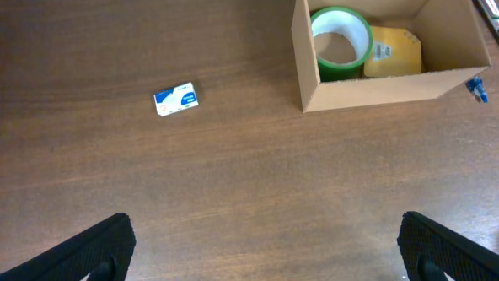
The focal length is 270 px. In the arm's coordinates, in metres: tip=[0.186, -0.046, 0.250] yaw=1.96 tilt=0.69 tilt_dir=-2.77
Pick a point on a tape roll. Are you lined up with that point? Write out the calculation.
Tape roll: at (335, 19)
Going straight down, the gripper lands at: (267, 203)
Error right in the image ~ 0.091 m
Error up in the image ~ 0.243 m
Image right, in the arm's axes = (cos(yaw), sin(yaw)) = (cos(1.96), sin(1.96)) = (-0.379, 0.925)
Image up, in the arm's axes = (-sin(yaw), cos(yaw)) = (-0.925, -0.379)
Move = error right * image right + error up * image up = 0.091 * (-0.379, 0.925) + 0.243 * (-0.925, -0.379) = (-0.259, -0.008) m
Goal = tip + move = (0.186, -0.046) + (-0.259, -0.008) = (-0.073, -0.054) m
Distance to move = sqrt((-0.259)**2 + (-0.008)**2) = 0.259 m
Lined up (within 0.02 m)? 0.259 >= 0.02, so no
